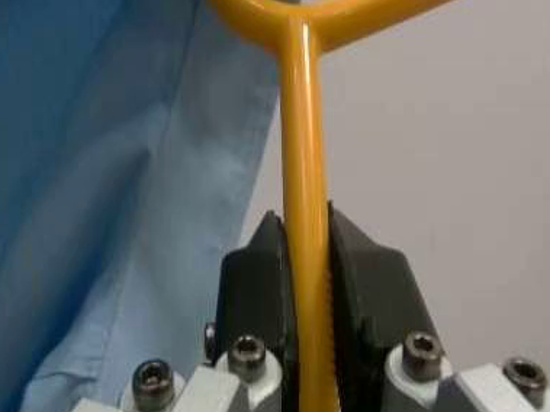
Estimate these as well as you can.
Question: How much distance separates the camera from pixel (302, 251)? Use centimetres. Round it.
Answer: 12

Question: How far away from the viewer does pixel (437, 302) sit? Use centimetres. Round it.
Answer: 65

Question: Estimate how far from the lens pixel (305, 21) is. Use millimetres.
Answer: 144

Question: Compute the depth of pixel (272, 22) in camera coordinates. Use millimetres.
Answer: 145

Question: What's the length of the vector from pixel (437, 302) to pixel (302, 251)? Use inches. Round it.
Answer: 23

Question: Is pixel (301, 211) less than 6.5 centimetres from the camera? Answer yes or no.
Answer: no

